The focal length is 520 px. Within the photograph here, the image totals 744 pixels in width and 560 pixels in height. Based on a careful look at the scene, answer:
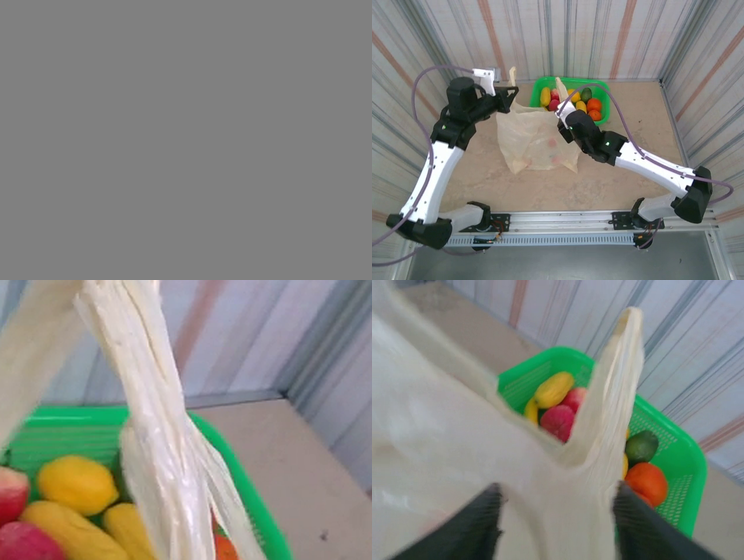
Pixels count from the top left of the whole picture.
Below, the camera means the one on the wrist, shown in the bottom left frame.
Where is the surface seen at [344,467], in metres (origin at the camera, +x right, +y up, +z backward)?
(0.290, -0.088, -0.949)

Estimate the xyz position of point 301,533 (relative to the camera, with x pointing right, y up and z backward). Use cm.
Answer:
(16.2, -15.9, -72.3)

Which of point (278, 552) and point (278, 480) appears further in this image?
point (278, 480)

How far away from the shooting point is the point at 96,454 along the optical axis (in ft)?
2.00

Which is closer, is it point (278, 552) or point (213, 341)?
point (278, 552)

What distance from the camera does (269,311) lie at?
2.729ft

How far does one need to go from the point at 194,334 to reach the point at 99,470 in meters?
0.29

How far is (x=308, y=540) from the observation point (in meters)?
0.72

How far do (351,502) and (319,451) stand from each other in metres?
0.11

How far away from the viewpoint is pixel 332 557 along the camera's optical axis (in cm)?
71.1

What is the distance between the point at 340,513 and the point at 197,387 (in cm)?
30.5

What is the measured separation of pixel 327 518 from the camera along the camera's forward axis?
0.77 meters

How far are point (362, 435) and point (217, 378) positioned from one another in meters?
0.28

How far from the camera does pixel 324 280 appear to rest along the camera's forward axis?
84.7 centimetres

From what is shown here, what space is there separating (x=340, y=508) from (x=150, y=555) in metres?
0.38

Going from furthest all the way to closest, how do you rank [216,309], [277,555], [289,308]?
[289,308], [216,309], [277,555]

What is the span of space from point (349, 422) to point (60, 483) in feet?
1.89

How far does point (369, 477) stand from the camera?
911mm

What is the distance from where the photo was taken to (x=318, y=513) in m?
0.77

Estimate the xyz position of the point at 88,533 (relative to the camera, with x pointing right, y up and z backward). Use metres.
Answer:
(-0.097, -0.114, -0.520)

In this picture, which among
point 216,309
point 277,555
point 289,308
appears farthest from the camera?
point 289,308

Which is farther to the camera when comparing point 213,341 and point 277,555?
point 213,341

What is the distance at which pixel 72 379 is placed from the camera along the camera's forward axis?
0.71 m
